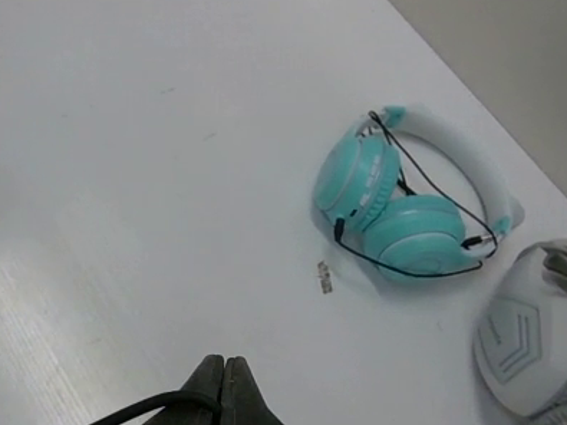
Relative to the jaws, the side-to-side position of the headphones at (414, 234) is 14 cm right.
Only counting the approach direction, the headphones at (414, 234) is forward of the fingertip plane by 25 cm.
